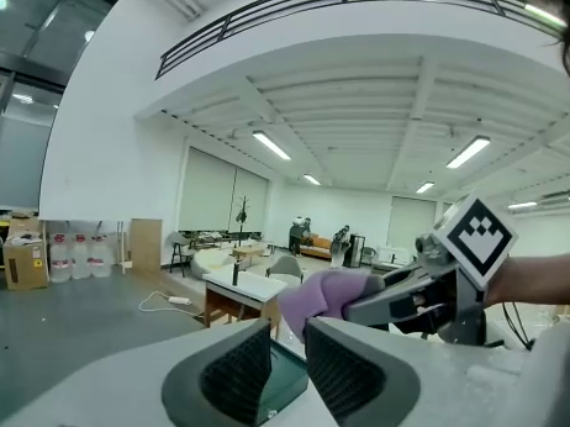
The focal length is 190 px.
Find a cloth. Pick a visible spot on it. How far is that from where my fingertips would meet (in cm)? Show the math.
Where the fingertips would meet: pixel (301, 313), depth: about 11.0 cm
Cloth: pixel (316, 296), depth: about 19.2 cm
Forward = object depth - fingertip depth = 19.2 - 11.0 = 8.2 cm
Right of the fingertips: about 2.2 cm
Down from the fingertips: about 2.0 cm
Distance = sqrt(forward^2 + right^2 + down^2) = sqrt(8.2^2 + 2.2^2 + 2.0^2) = 8.7 cm
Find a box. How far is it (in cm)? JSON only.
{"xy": [286, 375], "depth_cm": 31.6}
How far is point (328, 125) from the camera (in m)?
2.722
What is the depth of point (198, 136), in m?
3.463
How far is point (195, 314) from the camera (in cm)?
171.1
